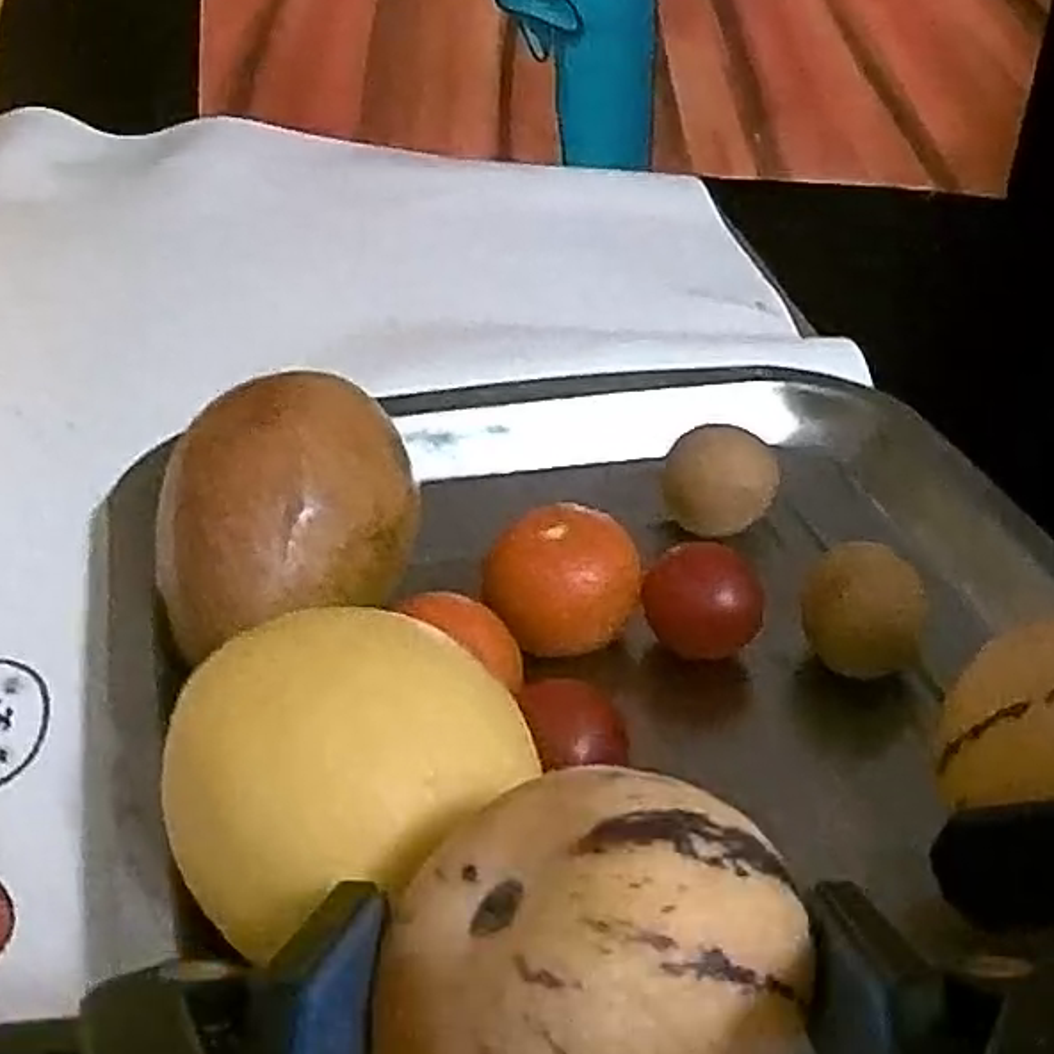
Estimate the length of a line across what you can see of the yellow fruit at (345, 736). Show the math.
Actual size ~ 5.2 cm
Opposite edges: (178, 868), (461, 646)
Size in pixels = sqrt((461 - 178)**2 + (868 - 646)**2) = 360 px
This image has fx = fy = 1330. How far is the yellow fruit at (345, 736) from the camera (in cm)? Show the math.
Distance from the camera = focal length * actual size / size in pixels = 1330 * 5.2 / 360 = 19.2 cm
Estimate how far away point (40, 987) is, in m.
0.189
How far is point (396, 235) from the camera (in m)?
0.480
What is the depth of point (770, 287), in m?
0.477
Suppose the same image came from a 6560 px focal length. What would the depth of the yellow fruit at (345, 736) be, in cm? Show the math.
Distance from the camera = focal length * actual size / size in pixels = 6560 * 5.2 / 360 = 94.8 cm
